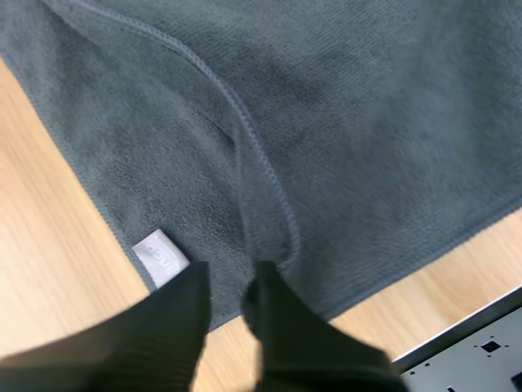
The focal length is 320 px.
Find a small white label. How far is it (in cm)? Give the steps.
Position in the image: (164, 260)
Edges: (145, 267), (176, 245)
Span in the image = sqrt((176 - 145)^2 + (267 - 245)^2) = 38 px
Actual span ≈ 2.3 cm
Depth = focal length * actual span / span in the image = 320 * 2.3 / 38 = 19.4 cm
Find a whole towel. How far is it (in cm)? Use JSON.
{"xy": [334, 140], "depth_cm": 18.4}
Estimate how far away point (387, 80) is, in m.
0.183
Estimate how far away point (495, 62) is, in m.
0.173
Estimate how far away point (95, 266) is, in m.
0.187
